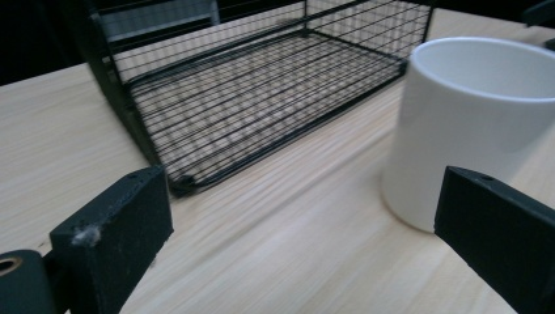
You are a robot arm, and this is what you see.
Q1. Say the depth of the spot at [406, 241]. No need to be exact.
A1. Roughly 18 cm.

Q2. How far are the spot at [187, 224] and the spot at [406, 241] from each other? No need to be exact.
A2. Roughly 15 cm.

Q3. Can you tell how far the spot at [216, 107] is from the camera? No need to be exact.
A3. Roughly 31 cm.

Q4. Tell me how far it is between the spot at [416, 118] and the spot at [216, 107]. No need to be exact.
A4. Roughly 22 cm.

